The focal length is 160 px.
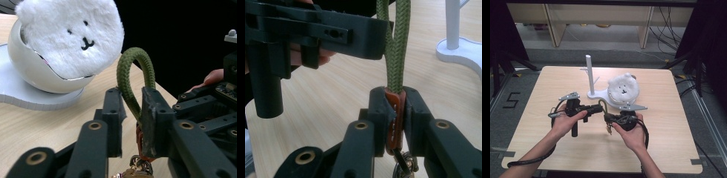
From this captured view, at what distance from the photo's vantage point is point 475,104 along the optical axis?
0.661 ft

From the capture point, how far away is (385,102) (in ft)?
0.278

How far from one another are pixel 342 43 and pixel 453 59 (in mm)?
233

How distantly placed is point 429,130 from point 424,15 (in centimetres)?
44.0

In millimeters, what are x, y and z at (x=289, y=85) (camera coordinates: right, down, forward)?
(-183, -8, 419)

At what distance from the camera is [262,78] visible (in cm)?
18.0

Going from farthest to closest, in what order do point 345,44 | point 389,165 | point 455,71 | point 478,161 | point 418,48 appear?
point 418,48
point 455,71
point 389,165
point 345,44
point 478,161

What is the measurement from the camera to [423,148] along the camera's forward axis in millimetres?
75

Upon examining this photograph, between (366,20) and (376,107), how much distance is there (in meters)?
0.050

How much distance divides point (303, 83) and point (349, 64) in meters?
0.123

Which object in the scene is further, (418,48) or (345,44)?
(418,48)

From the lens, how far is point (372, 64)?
352 millimetres

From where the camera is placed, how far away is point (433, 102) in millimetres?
229

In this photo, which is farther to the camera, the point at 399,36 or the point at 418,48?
the point at 418,48

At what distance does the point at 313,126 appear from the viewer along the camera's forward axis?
0.290 meters

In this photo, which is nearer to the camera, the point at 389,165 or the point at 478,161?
the point at 478,161

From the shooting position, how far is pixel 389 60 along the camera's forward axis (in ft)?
0.277

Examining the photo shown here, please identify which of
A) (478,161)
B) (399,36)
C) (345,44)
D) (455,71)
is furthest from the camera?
(455,71)

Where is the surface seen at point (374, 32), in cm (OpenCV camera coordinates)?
(0.7, -3.4, 9.5)

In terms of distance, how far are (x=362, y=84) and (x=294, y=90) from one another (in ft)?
0.589

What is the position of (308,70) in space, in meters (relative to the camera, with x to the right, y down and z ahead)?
(-0.143, -0.050, 0.440)

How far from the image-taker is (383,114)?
0.242ft

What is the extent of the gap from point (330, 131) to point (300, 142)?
2.16 inches
